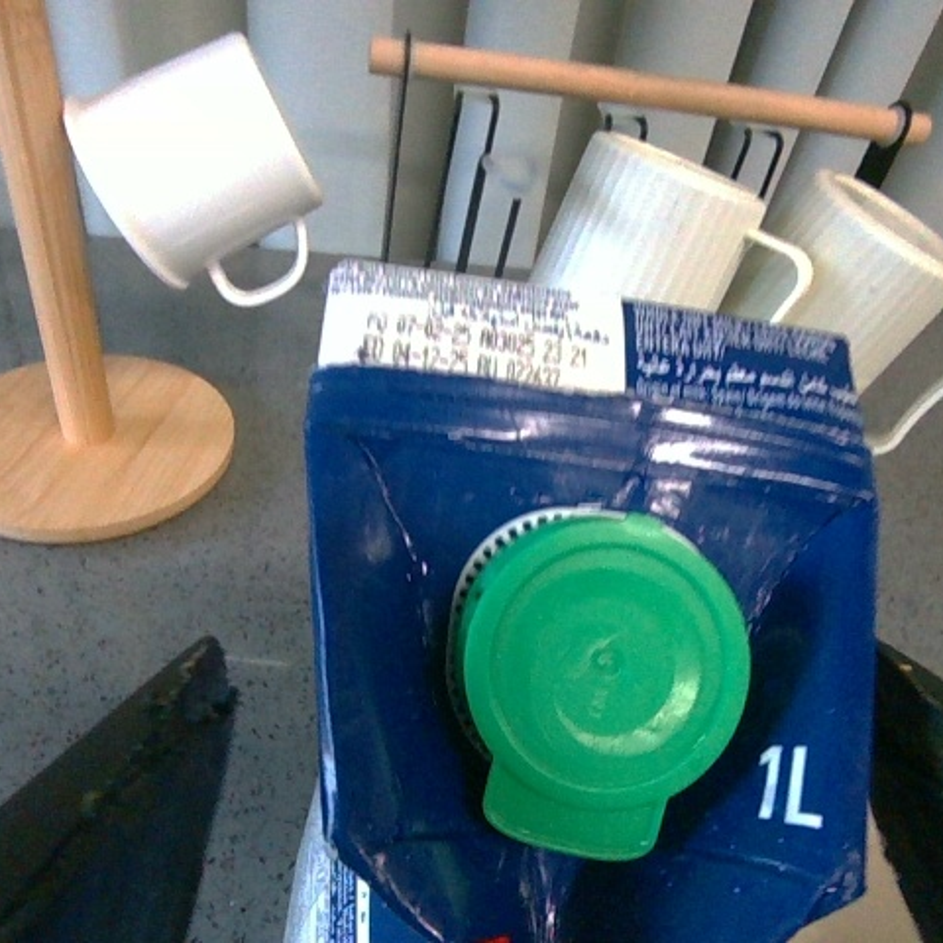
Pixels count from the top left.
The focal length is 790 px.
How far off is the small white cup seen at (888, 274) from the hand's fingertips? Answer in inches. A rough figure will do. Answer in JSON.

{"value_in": 11}

